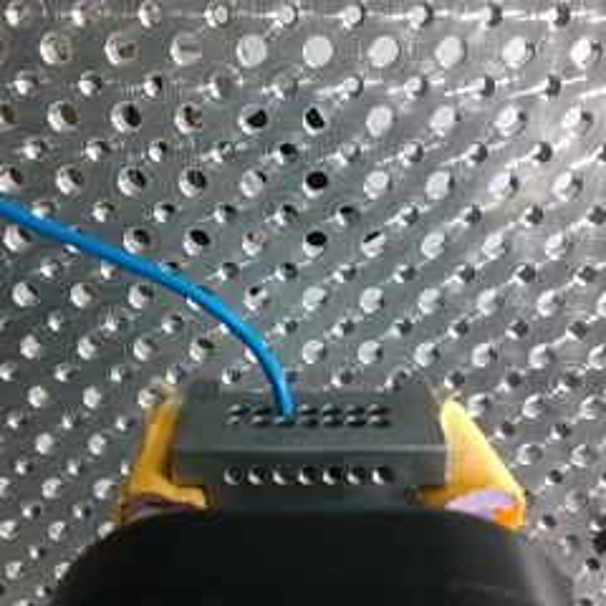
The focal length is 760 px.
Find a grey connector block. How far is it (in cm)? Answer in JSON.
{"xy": [342, 455], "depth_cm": 11.6}
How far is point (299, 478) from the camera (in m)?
0.117
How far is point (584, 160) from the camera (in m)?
0.241
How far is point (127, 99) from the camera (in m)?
0.238
